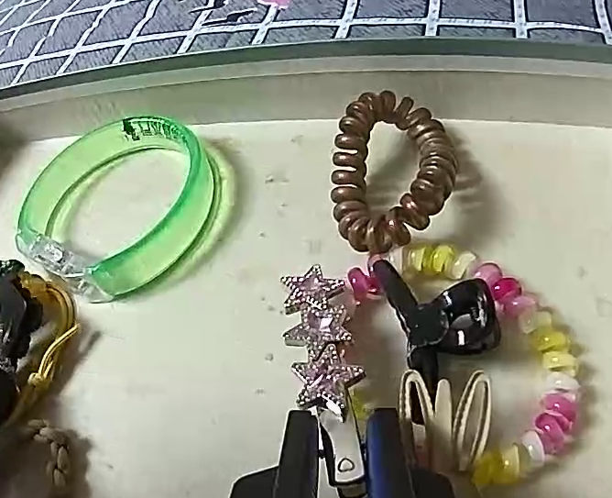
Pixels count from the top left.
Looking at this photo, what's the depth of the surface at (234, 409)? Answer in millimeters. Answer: 149 millimeters
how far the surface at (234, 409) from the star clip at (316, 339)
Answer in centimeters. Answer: 3.0 centimeters
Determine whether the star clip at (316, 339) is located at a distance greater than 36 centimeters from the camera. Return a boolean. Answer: False
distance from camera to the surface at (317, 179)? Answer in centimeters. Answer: 18.7 centimeters
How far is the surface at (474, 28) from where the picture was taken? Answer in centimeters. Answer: 22.5 centimeters
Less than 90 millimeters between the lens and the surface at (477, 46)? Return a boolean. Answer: False
